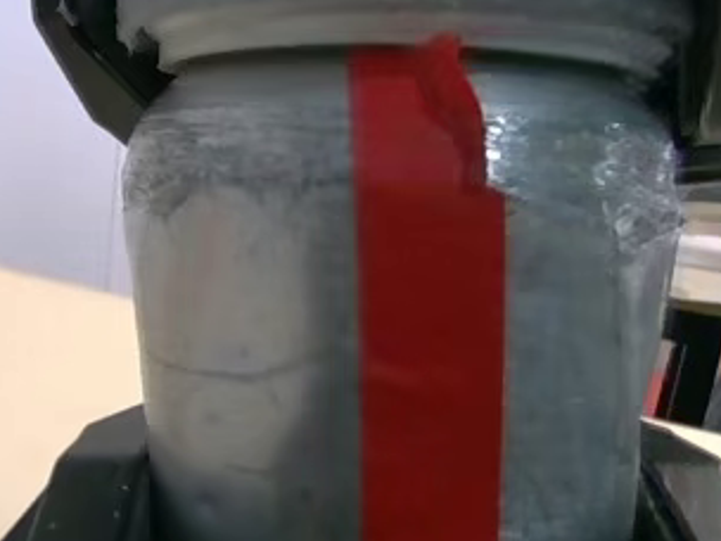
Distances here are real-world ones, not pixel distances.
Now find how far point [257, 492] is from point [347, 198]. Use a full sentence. The actual distance between point [347, 198] and point [257, 492] is close to 22 millimetres.
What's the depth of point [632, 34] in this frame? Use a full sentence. Looking through the camera, point [632, 34] is about 69 millimetres away.
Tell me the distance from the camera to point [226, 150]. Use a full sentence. In this image, the depth of point [226, 150] is roughly 65 millimetres.
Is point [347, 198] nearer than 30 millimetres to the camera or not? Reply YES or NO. NO
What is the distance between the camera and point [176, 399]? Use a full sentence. Point [176, 399] lies at roughly 70 millimetres from the camera.
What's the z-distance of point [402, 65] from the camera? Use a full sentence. The camera is separated from point [402, 65] by 65 millimetres.
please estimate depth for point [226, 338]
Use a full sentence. The distance from the camera to point [226, 338] comes out to 66 millimetres.
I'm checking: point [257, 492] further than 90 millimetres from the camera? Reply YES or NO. NO
